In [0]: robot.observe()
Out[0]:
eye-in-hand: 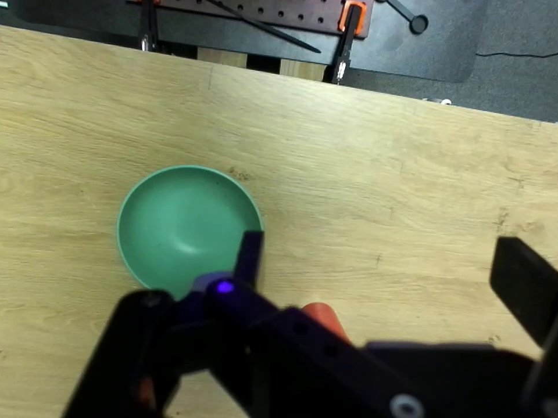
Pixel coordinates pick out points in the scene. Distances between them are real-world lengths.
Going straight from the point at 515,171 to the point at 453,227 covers 9.9 centimetres.
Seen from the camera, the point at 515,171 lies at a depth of 51.4 centimetres.
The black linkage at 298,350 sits 8.4 centimetres from the camera.
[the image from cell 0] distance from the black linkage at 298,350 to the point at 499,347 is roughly 60.1 centimetres
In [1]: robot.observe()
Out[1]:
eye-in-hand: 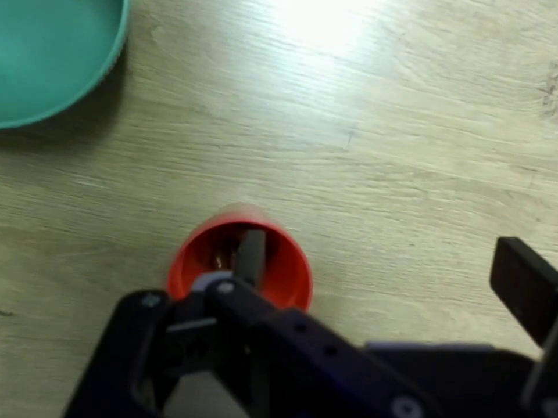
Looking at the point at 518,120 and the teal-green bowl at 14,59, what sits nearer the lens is the teal-green bowl at 14,59.
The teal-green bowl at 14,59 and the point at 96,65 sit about 5.1 centimetres from each other.
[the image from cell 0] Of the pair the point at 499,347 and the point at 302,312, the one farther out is the point at 499,347.
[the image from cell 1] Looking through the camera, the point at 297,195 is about 32.2 centimetres away.
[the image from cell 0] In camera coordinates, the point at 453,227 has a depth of 53.0 centimetres.
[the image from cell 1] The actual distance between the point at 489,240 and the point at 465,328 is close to 7.8 centimetres.
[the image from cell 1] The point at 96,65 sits 28.8 centimetres from the camera.
